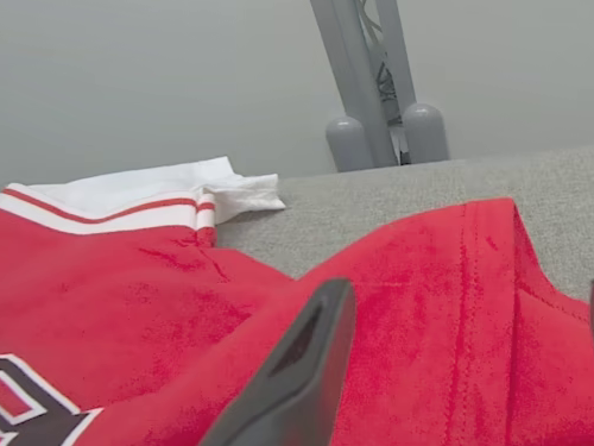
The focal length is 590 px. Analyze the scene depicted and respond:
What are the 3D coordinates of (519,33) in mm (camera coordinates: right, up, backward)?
(192, 169, -491)

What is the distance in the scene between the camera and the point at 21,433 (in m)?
0.194

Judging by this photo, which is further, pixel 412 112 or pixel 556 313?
pixel 412 112

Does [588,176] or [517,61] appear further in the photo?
[517,61]

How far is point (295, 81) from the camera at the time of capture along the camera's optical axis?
564mm

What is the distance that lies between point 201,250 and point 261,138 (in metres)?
0.371

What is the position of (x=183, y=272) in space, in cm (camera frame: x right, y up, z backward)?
(-4.1, -1.9, -23.9)

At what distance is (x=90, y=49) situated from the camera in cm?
58.1

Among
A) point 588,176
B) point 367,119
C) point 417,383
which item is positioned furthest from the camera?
point 367,119

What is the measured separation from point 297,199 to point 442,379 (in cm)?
16.4

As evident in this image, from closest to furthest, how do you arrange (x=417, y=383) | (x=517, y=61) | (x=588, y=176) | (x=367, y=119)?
(x=417, y=383) → (x=588, y=176) → (x=517, y=61) → (x=367, y=119)

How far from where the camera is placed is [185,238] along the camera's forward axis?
0.855 feet

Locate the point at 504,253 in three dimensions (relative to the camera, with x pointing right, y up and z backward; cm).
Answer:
(6.3, -0.9, -17.3)

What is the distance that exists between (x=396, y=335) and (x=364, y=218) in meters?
0.107

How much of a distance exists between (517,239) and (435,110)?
0.396m

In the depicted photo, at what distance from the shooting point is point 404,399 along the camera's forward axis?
157 millimetres

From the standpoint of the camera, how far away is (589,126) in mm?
528

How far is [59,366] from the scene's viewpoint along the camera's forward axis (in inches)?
8.57

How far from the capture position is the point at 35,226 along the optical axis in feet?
1.012

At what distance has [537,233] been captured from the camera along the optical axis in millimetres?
227

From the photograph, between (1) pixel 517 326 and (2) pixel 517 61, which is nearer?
(1) pixel 517 326

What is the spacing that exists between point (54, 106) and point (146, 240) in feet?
1.352

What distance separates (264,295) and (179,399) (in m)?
0.051
